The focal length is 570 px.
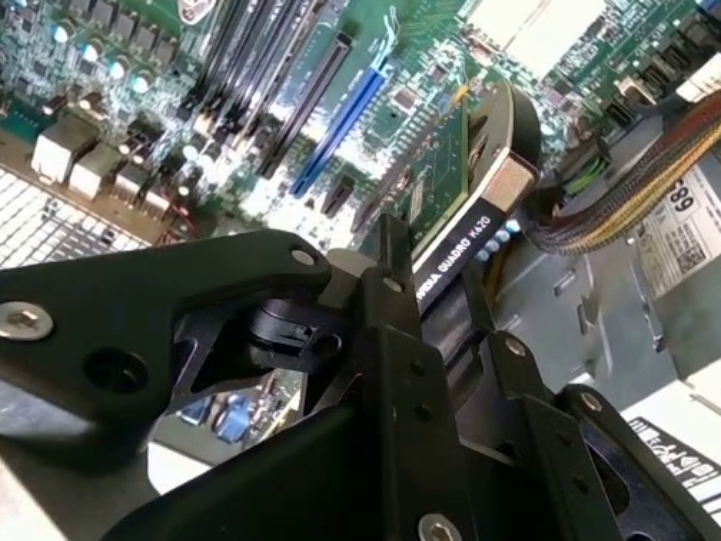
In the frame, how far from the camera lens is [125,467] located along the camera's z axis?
0.069 m

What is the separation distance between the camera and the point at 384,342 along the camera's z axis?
0.093m

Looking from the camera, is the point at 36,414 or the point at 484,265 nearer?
the point at 36,414

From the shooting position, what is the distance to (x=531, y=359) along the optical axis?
0.401 feet

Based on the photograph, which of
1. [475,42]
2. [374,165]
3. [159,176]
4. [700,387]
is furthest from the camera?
[159,176]

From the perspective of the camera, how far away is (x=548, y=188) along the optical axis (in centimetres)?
25.4

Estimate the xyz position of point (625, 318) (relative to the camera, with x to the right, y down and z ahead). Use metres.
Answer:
(0.105, 0.019, 0.216)

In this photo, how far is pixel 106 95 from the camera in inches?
12.30

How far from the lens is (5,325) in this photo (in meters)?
0.067

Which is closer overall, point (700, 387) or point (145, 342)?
point (145, 342)

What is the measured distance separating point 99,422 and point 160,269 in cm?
2.9

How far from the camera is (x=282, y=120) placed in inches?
11.92

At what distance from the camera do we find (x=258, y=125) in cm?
30.6

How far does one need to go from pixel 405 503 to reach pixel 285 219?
0.289 metres

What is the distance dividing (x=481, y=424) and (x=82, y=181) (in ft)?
0.930

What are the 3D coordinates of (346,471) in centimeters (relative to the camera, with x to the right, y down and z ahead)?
(-0.2, 2.7, 7.5)

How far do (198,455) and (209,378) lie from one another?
0.167 m
